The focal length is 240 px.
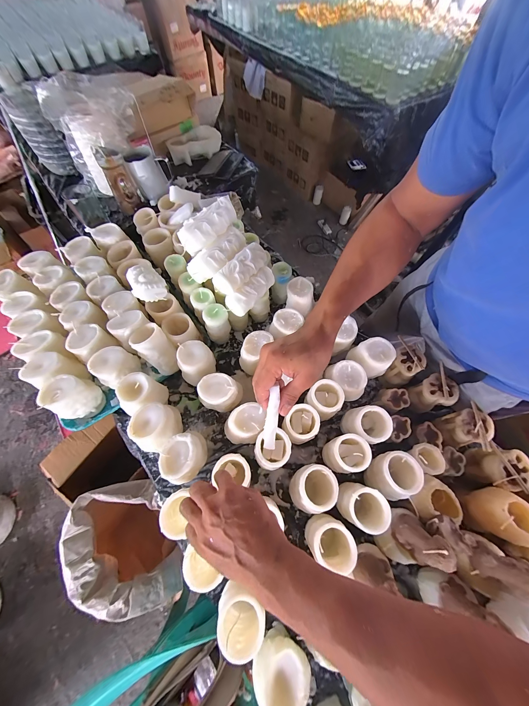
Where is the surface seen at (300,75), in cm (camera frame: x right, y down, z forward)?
(20.5, -156.8, 133.6)

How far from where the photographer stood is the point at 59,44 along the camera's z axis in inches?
41.12

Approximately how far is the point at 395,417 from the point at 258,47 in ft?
7.669

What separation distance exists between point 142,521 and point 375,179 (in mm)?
1986

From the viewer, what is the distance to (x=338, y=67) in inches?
47.72

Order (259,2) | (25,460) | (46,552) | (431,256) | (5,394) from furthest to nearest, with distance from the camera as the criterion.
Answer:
(259,2) → (5,394) → (25,460) → (46,552) → (431,256)

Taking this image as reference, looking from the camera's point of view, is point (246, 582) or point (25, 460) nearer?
point (246, 582)

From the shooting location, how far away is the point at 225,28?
159.9cm

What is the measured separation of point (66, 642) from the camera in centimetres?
83.9

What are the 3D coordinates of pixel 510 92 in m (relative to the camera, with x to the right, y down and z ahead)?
(0.182, -0.193, 0.175)

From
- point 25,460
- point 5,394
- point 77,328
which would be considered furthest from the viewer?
point 5,394

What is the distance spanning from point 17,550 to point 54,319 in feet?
3.710

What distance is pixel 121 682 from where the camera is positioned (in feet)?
1.073

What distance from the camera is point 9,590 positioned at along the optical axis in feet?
2.987

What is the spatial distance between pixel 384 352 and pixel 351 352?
66 millimetres

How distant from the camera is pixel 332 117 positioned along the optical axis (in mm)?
1420

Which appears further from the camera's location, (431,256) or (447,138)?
(431,256)

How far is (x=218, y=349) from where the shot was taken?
23.09 inches

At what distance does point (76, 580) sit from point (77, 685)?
75.8 centimetres

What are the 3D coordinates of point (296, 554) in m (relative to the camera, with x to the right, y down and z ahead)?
(0.034, 0.211, 0.248)

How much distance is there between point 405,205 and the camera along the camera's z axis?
1.052ft

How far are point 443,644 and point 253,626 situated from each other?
0.261 meters
